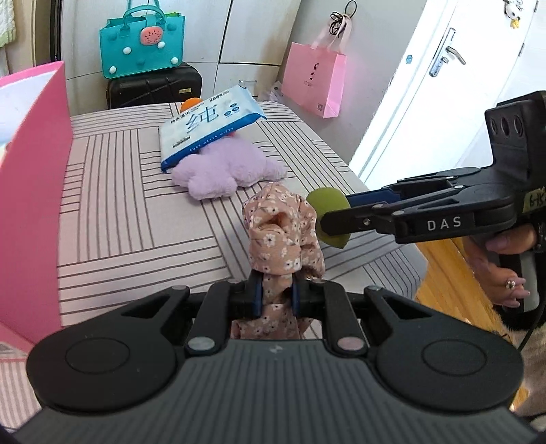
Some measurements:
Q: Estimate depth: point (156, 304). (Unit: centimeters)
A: 8.1 centimeters
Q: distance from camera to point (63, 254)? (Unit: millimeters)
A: 159 millimeters
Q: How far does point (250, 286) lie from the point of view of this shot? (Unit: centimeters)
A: 10.8 centimeters
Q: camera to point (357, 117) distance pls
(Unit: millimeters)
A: 846 millimeters
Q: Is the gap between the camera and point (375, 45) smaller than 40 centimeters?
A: nope
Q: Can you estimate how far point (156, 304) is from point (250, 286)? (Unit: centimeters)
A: 4.2 centimeters
